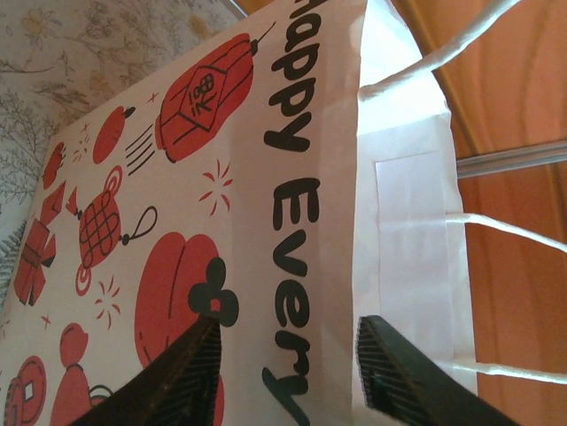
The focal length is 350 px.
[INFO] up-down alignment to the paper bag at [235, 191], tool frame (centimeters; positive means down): -2.7
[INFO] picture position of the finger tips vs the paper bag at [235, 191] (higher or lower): lower
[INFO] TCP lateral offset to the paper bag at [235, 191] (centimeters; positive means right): -1.8
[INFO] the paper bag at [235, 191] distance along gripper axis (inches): 1.4
